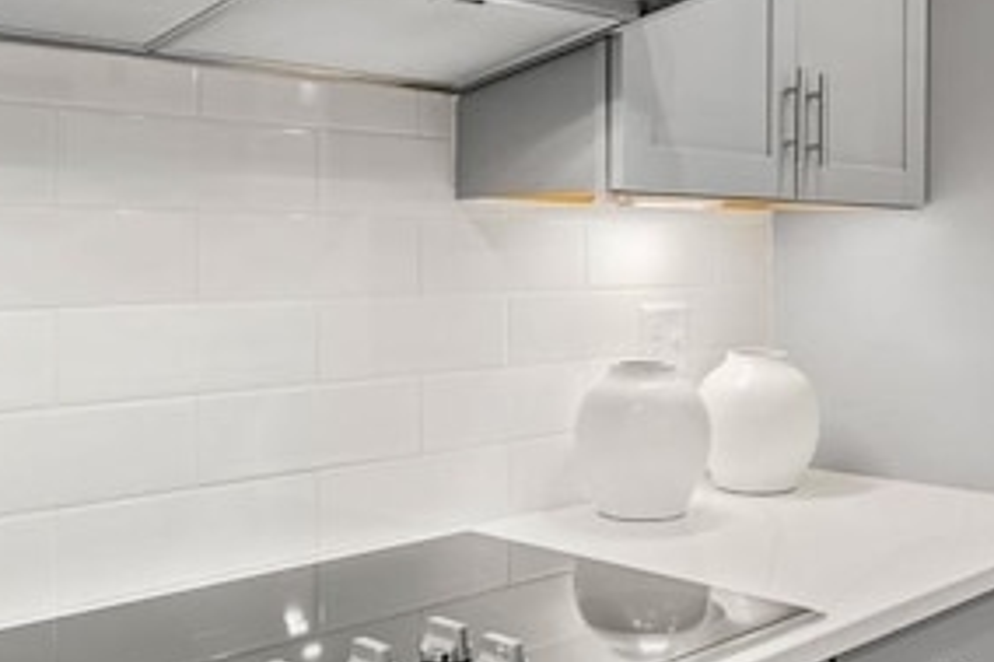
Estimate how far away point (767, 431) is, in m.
2.10
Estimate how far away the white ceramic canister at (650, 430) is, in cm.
187.7
